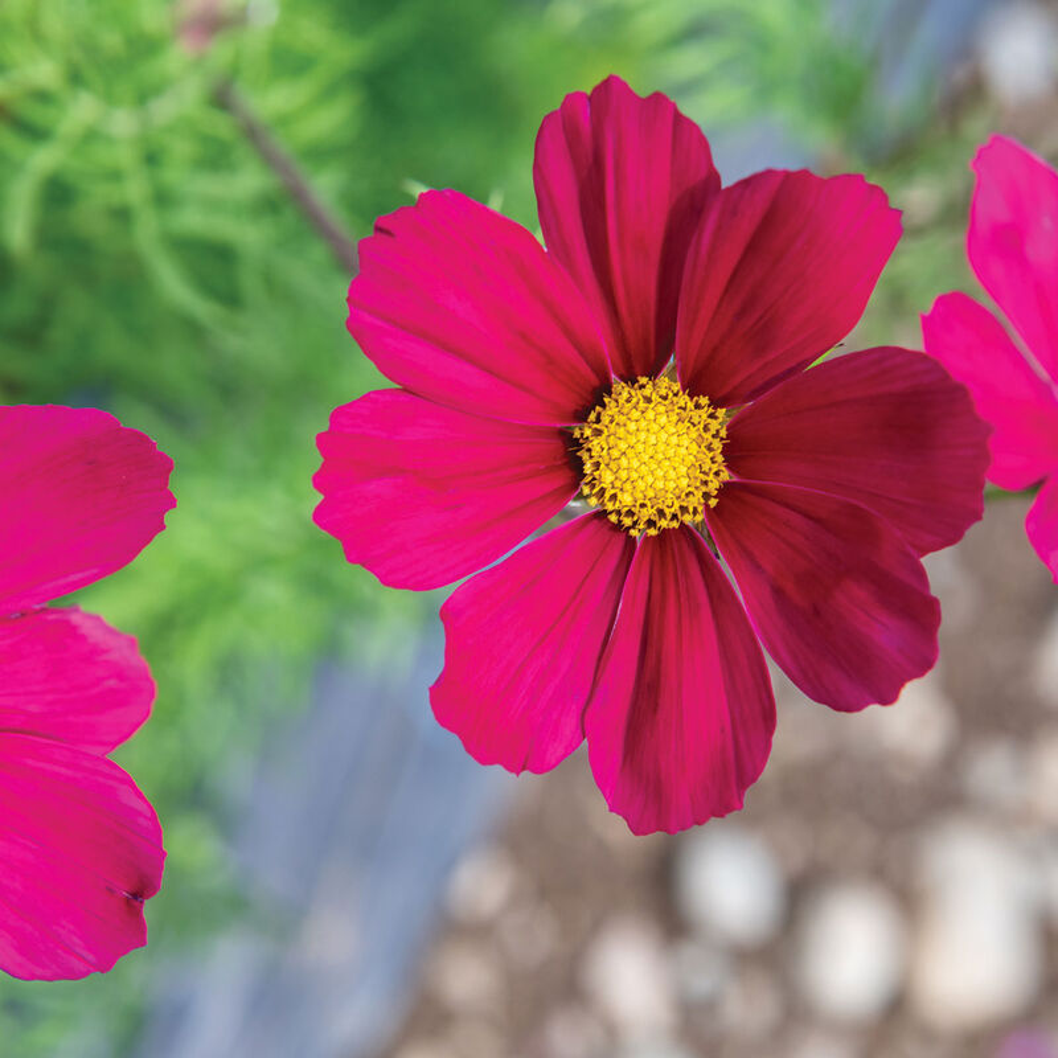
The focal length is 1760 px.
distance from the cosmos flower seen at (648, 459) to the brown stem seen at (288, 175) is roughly 3.1 inches
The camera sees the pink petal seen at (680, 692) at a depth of 7.2 inches.
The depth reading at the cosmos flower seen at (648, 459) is 7.3 inches.
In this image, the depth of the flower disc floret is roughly 7.2 inches.
